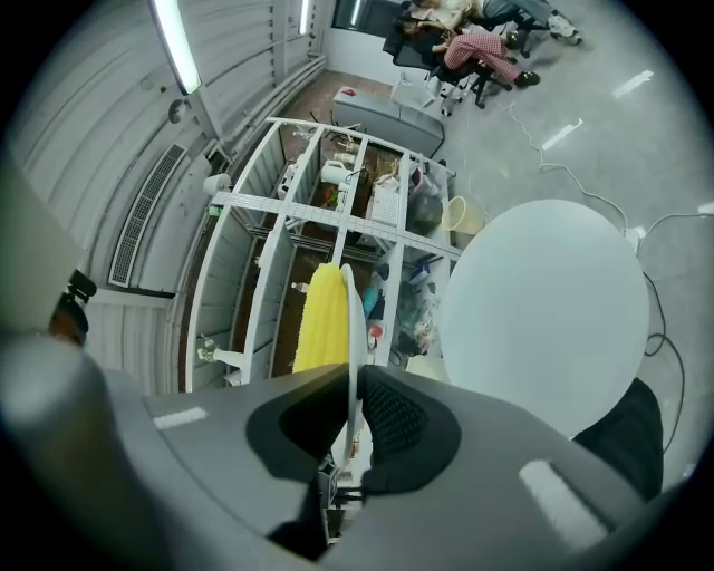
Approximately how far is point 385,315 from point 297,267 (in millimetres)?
1017

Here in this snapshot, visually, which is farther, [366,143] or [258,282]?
[366,143]

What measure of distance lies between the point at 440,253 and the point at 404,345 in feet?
2.84

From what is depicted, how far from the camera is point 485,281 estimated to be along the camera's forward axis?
1.186ft

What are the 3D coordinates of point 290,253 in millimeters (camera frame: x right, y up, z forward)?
(-629, 270, 1475)

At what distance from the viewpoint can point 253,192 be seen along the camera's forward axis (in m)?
1.24

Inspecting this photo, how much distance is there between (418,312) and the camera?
4.402 feet

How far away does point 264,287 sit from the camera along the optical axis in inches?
36.98

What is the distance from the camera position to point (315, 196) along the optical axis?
1731 millimetres

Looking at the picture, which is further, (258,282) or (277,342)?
(277,342)

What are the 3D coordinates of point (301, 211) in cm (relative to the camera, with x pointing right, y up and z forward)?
(-38.3, 48.0, 104.6)

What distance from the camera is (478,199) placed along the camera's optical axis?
114.0 cm

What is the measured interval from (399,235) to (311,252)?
93.1 cm

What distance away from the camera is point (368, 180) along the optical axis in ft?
5.33

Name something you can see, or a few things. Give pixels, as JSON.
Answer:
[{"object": "plate", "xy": [356, 331]}, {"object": "table", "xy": [546, 312]}, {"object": "corn", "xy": [325, 317]}]

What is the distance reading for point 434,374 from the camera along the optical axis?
79.0 centimetres

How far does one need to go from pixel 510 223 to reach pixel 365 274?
1.48 meters

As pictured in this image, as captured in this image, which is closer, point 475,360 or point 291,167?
point 475,360
